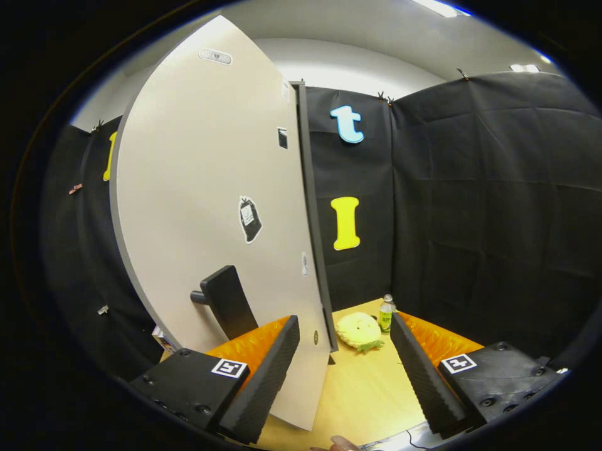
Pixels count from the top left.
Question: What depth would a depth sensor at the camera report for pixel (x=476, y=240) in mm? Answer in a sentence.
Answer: The depth is 648 mm.

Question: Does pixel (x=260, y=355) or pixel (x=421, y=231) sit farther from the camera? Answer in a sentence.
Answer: Pixel (x=421, y=231) is the more distant one.

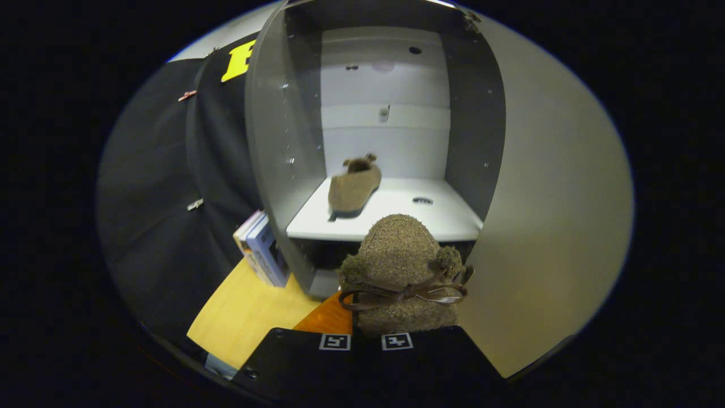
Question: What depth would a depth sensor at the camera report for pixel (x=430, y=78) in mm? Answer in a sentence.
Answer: The depth is 321 mm.

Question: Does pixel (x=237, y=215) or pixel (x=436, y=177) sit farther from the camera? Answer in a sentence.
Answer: Pixel (x=237, y=215) is the more distant one.

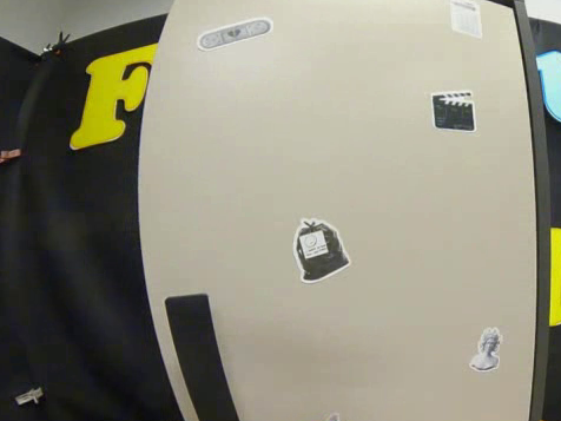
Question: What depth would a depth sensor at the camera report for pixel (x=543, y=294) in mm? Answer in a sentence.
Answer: The depth is 303 mm.

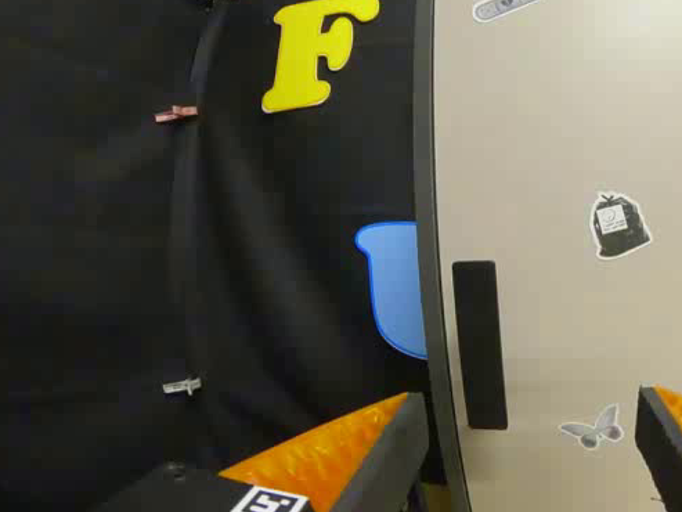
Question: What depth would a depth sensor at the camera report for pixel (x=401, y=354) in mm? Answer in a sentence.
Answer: The depth is 850 mm.

